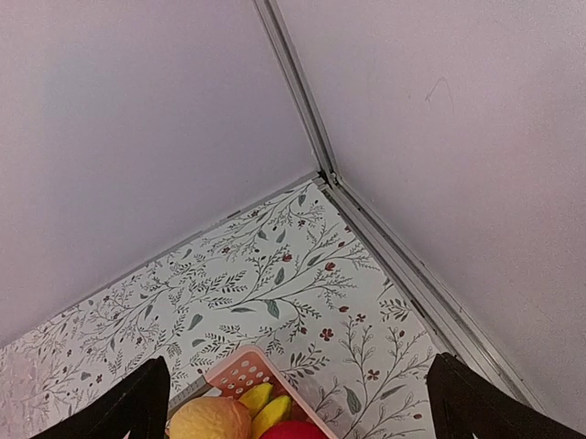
Relative to the camera, point (403, 207) sits at a depth of 40.5 cm.
Point (558, 155) sits 13.4 cm from the camera.
The Euclidean distance from point (439, 35) to point (139, 98) measures 46.8 cm.
Point (482, 101) is at a depth of 17.7 cm.
Seen from the camera, point (233, 393) lies at a depth of 29.4 cm.
